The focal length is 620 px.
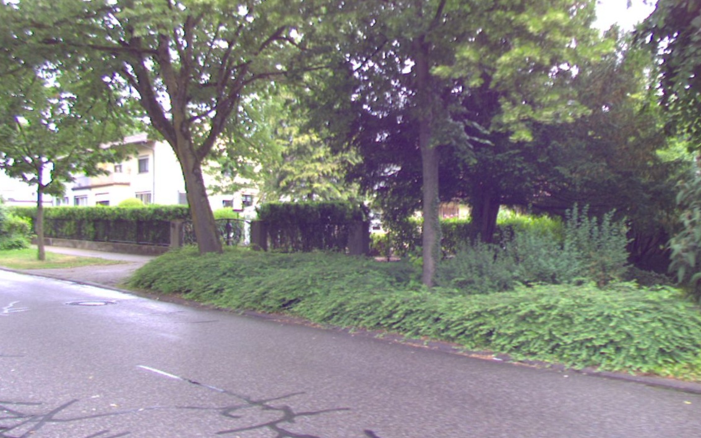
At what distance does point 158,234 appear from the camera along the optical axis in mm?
24456

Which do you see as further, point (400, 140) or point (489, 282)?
point (400, 140)

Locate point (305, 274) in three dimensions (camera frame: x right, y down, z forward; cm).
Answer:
(-75, 94, 1094)

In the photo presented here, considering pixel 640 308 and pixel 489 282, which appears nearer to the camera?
pixel 640 308

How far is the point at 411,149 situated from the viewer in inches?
557

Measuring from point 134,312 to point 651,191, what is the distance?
11.0 metres

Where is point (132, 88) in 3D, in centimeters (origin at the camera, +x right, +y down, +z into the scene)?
(-599, -352, 1782)

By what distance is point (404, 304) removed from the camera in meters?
8.77

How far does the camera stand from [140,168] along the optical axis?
2114 inches

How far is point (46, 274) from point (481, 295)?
47.3 feet

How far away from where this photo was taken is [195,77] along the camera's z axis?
572 inches

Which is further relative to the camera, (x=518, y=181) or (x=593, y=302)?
(x=518, y=181)

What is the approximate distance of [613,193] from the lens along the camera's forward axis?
15.1 meters

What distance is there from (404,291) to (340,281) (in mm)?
1448

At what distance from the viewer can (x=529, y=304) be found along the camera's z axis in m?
7.45

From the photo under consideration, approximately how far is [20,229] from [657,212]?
26.4 m

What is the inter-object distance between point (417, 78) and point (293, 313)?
15.5 feet

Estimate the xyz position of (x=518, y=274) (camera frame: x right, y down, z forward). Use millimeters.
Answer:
(2470, 792, 8857)

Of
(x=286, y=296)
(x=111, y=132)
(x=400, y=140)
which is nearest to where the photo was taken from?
(x=286, y=296)

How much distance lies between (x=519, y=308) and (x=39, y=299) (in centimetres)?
967

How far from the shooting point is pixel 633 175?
43.3 ft

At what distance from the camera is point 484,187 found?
14821 mm

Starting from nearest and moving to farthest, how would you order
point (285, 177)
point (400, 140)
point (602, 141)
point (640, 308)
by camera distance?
point (640, 308) → point (602, 141) → point (400, 140) → point (285, 177)
